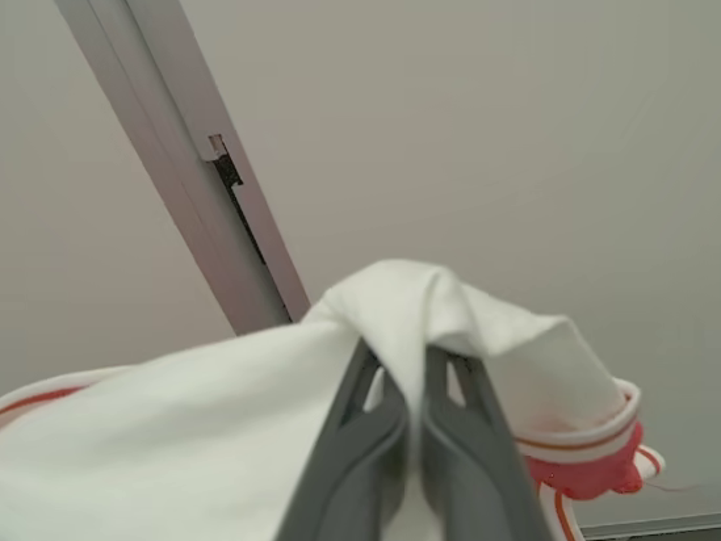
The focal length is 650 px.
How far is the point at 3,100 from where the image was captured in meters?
0.399

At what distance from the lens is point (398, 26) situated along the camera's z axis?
0.344 m

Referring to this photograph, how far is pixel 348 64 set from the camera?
0.363m

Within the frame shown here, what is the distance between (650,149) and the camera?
0.354m

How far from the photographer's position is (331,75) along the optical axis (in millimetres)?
370

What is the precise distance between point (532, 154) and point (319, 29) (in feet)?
0.454

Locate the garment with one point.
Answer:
(196, 476)

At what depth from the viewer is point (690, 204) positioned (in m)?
0.369

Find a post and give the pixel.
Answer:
(116, 32)

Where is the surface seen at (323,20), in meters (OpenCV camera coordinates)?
(-0.019, -0.135, 0.352)

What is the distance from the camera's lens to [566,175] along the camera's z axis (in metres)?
0.373

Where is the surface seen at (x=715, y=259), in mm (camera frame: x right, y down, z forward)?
(219, -7, 386)

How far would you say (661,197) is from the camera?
36.9cm
